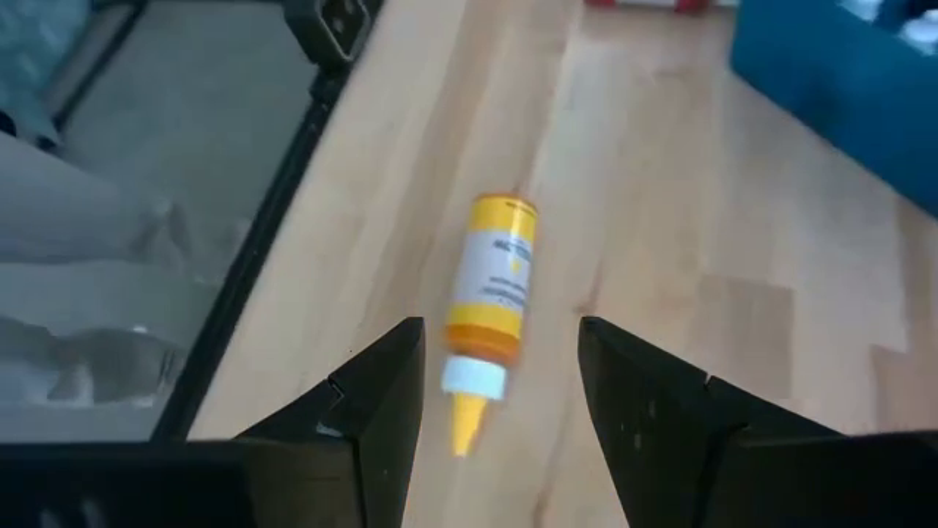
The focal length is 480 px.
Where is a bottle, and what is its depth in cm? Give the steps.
Pixel: (490, 295)
Edges: (447, 320), (521, 330)
Size in the image = √((521 − 447)² + (330 − 320)²) = 75 px
Real size ≈ 3.3 cm
Depth = focal length × real size / size in the image = 480 × 3.3 / 75 = 21.1 cm
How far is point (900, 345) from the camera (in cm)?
20.5
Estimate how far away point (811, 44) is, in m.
0.229
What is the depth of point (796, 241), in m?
0.230
